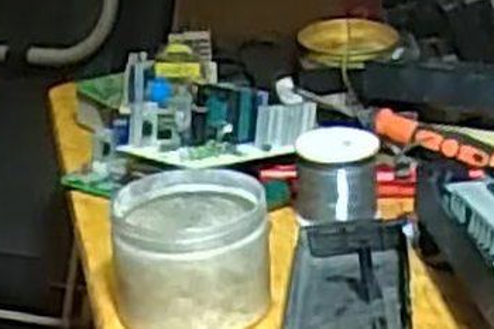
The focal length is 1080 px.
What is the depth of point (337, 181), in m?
0.658
